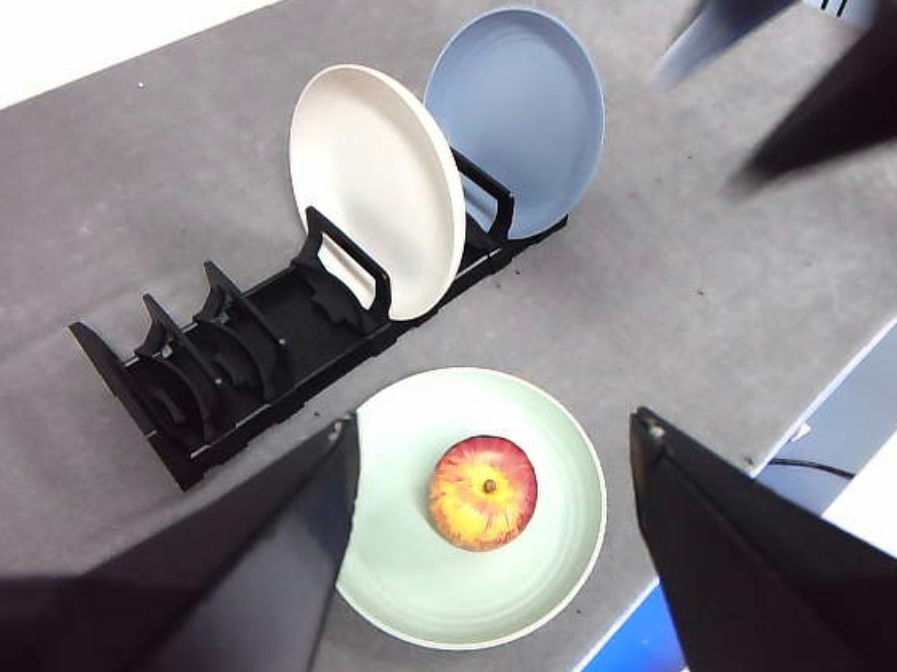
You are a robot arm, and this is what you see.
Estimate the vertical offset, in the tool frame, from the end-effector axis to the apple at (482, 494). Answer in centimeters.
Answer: down: 21.5
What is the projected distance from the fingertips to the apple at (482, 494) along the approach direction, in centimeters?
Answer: 27.6
